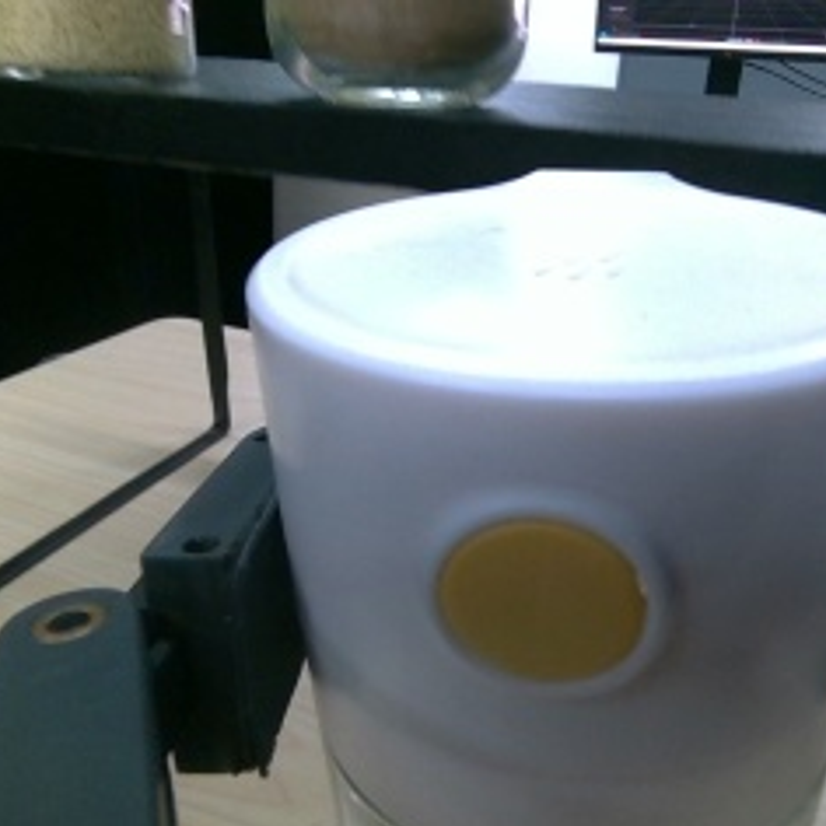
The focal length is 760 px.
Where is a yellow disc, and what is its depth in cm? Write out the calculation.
Pixel: (540, 603)
Endpoints: (442, 602), (645, 602)
Size in the image = 645 - 442 = 203 px
True size ≈ 1.6 cm
Depth = focal length × true size / size in the image = 760 × 1.6 / 203 = 6.0 cm
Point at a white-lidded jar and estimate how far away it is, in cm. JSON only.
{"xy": [572, 694], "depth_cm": 6.1}
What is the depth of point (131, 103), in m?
0.18
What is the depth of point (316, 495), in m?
0.06
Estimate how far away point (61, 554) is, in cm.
36.2
